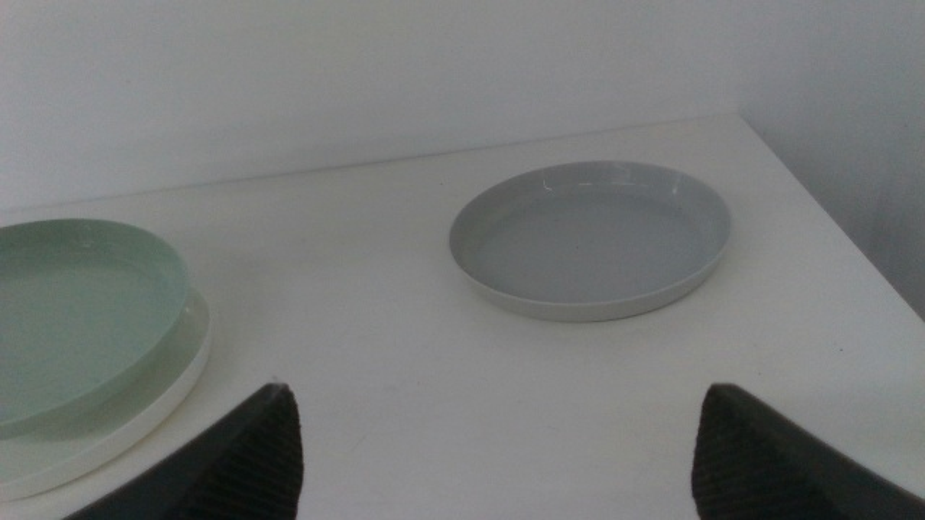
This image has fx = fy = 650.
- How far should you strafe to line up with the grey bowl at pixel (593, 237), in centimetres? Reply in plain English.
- To line the gripper up with the grey bowl at pixel (593, 237), it needs to move 8.2 cm to the right.
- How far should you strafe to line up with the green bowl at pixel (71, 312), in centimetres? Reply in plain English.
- To line the gripper up with the green bowl at pixel (71, 312), it needs to move 27.8 cm to the left.
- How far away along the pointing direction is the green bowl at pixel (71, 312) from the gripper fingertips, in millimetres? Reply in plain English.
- Measured along the approach axis, the fingertips are short of the green bowl at pixel (71, 312) by 311 mm.
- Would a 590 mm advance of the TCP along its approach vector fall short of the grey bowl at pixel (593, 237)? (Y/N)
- N
